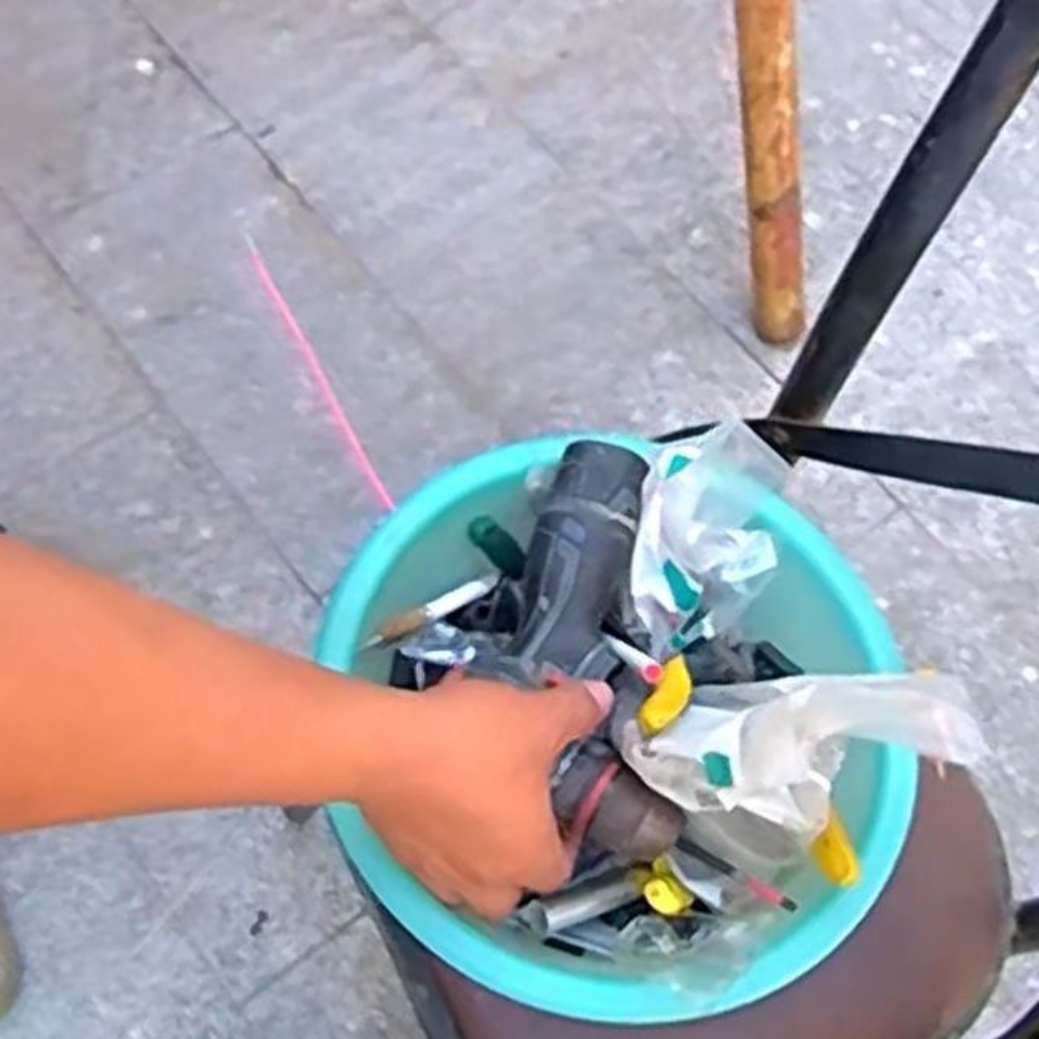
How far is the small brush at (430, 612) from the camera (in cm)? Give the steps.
Edge pixels: (359, 648), (499, 577)
Actual size across the view ≈ 9.0 cm
Size in pixels = √((499 − 359)² + (648 − 577)²) = 157 px
Focal length ≈ 1160 px
Distance from the camera = focal length × actual size ÷ size in pixels = 1160 × 9.0 ÷ 157 = 66.5 cm
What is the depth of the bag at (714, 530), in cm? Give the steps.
Edge pixels: (722, 423), (690, 644)
Actual size across the view ≈ 12.3 cm
Size in pixels = √((722 − 690)² + (644 − 423)²) = 223 px
Distance from the camera = focal length × actual size ÷ size in pixels = 1160 × 12.3 ÷ 223 = 64.0 cm
